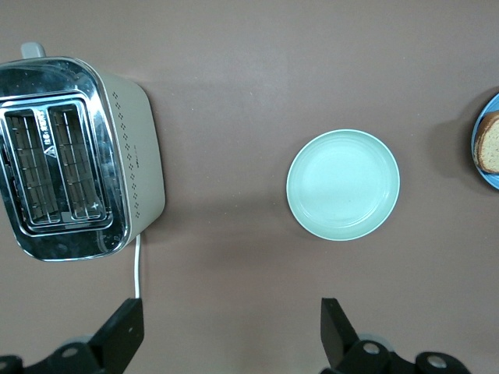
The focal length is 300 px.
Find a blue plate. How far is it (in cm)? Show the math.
Location: (344, 177)
Edges: (287, 185), (399, 185)
Size in the image = 399 - 287 = 112 px
Actual size: about 19.9 cm
Depth = focal length * actual size / size in the image = 300 * 19.9 / 112 = 53.3 cm
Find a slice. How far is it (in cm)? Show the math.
Location: (486, 153)
Edges: (486, 114), (486, 171)
Size in the image = 171 - 114 = 57 px
Actual size: about 9.6 cm
Depth = focal length * actual size / size in the image = 300 * 9.6 / 57 = 50.5 cm
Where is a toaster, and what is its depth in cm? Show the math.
Location: (82, 186)
Edges: (82, 61), (82, 259)
Size in the image = 259 - 61 = 198 px
Actual size: about 24.2 cm
Depth = focal length * actual size / size in the image = 300 * 24.2 / 198 = 36.7 cm
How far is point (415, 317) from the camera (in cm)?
59.9
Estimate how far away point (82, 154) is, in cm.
40.0
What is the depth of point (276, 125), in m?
0.533
